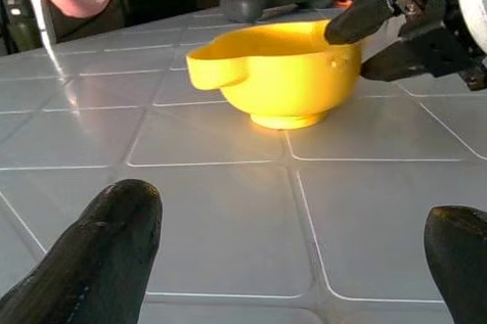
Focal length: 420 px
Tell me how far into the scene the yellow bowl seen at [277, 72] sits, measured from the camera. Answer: Approx. 10.3 inches.
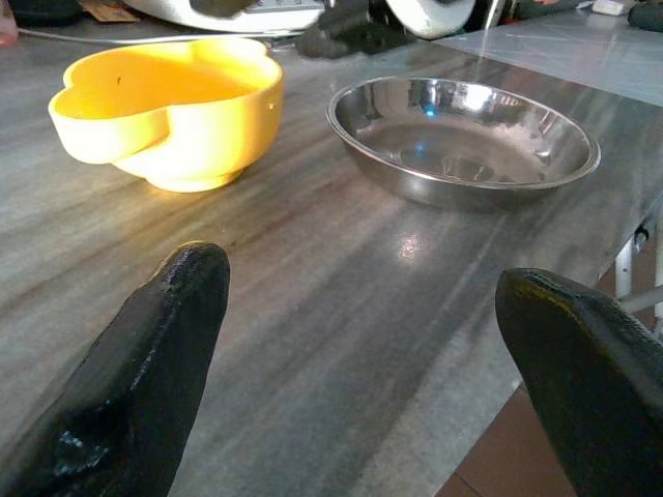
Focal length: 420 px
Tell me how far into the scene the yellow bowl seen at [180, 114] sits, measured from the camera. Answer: Approx. 7.3 inches.
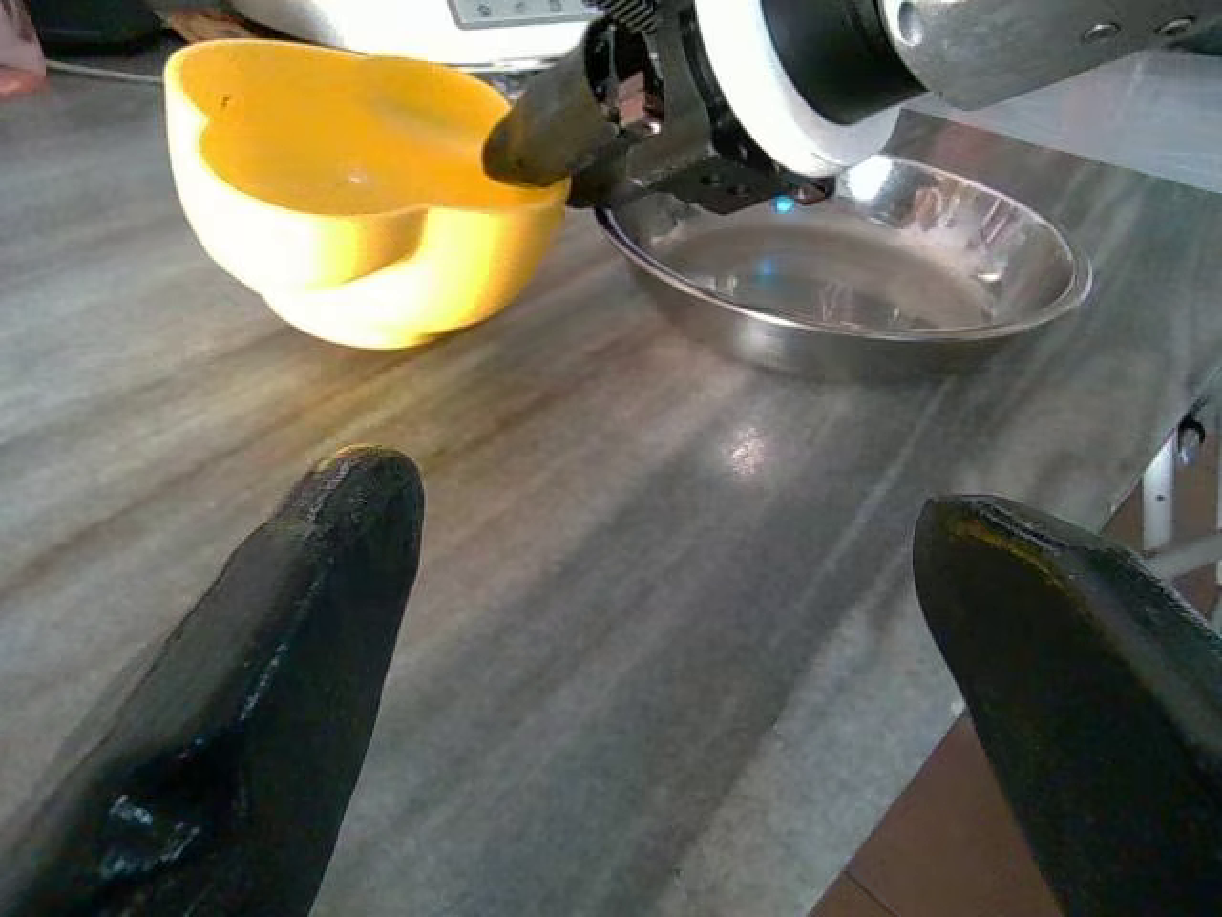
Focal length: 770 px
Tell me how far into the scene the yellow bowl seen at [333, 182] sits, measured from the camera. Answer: Approx. 9.6 inches.
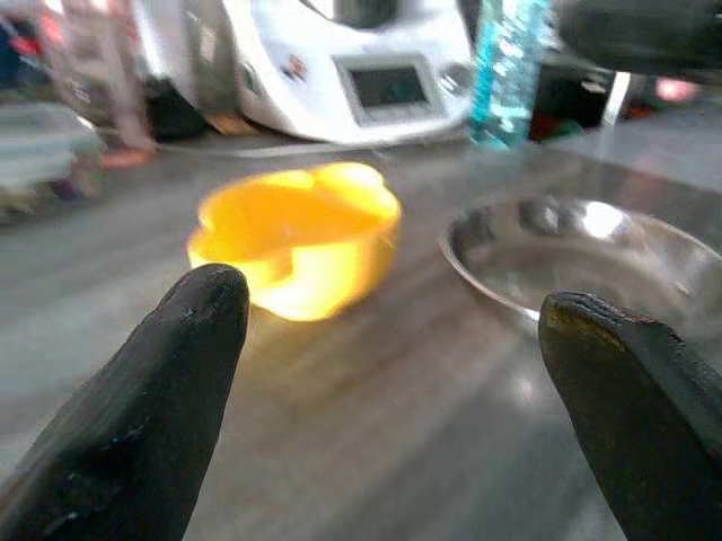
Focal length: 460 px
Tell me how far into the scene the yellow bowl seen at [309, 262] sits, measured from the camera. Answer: Approx. 8.2 inches.
